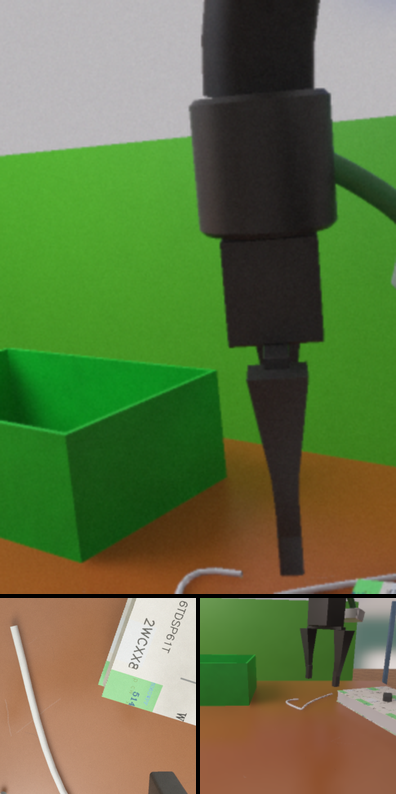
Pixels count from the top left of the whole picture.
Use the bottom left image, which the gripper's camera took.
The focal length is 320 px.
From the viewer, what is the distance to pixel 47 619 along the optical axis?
0.544 ft

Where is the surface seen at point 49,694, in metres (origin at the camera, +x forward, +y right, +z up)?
(0.177, -0.027, 0.001)

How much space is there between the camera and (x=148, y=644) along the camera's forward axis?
0.148 m

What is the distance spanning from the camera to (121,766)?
0.192m

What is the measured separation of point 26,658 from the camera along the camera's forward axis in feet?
0.559

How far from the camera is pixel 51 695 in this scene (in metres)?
0.177

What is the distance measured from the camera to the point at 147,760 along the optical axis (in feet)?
0.630

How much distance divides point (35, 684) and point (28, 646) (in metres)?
0.021

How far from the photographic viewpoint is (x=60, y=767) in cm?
18.9

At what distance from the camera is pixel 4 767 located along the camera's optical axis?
7.36 inches

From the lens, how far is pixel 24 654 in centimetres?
17.0

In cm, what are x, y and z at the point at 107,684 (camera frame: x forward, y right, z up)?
(15.2, 0.4, 0.6)

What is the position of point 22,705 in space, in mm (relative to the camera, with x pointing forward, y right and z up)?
(177, -42, -5)
